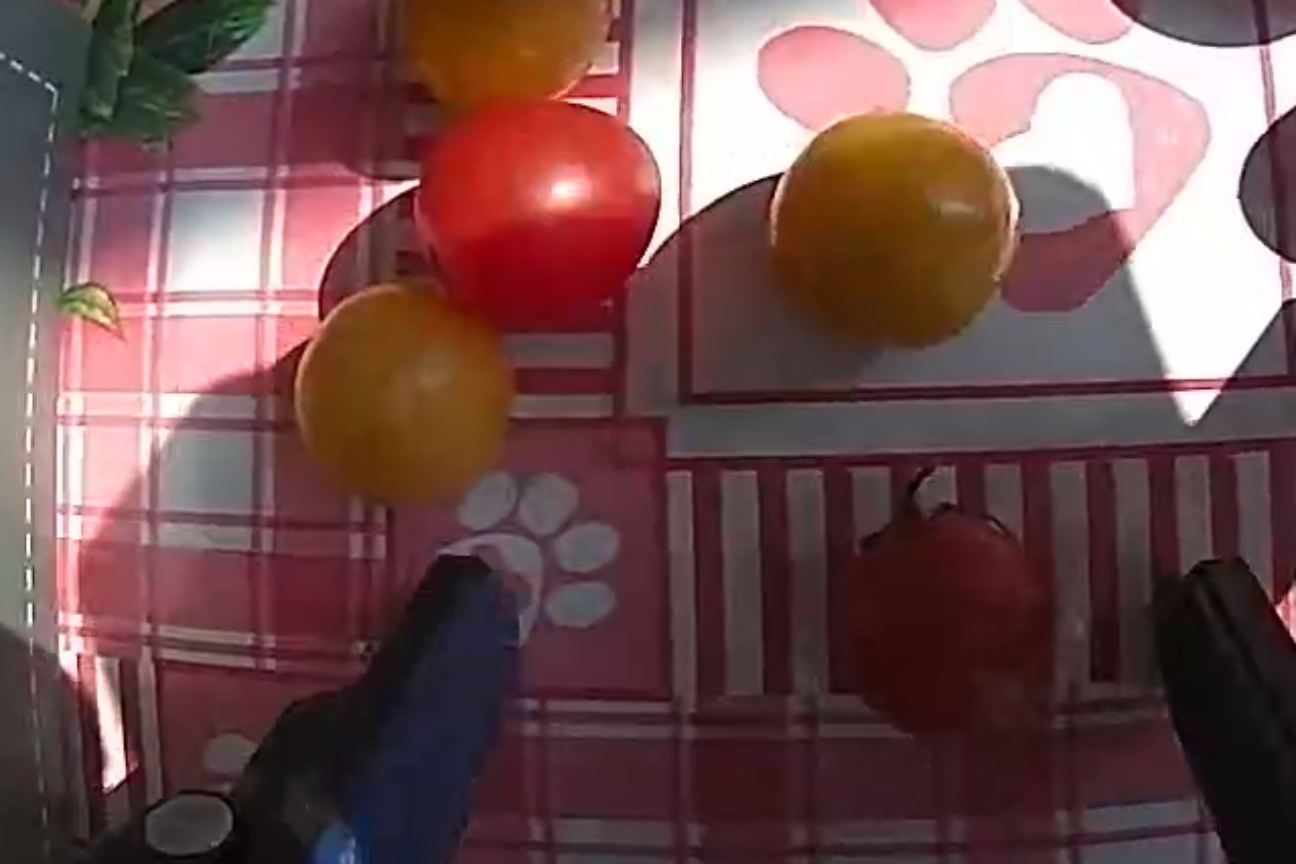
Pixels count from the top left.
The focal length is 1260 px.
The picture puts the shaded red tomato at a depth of 4.4 in.
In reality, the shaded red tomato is 0.9 in wide.
